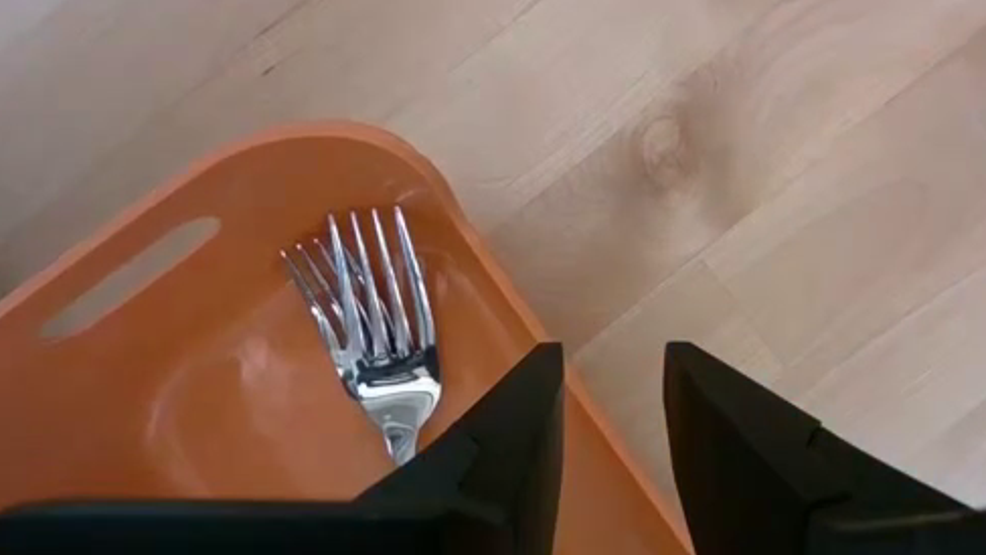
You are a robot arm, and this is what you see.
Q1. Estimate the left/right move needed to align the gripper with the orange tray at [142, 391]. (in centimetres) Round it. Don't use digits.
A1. Left: thirteen centimetres

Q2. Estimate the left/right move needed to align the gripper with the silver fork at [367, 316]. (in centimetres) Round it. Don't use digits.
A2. Left: seven centimetres

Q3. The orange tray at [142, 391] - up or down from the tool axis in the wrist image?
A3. Down

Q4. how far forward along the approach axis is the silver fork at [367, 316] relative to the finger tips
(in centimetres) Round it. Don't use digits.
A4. Eight centimetres

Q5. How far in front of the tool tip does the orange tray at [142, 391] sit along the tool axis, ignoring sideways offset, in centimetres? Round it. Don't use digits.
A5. Seven centimetres

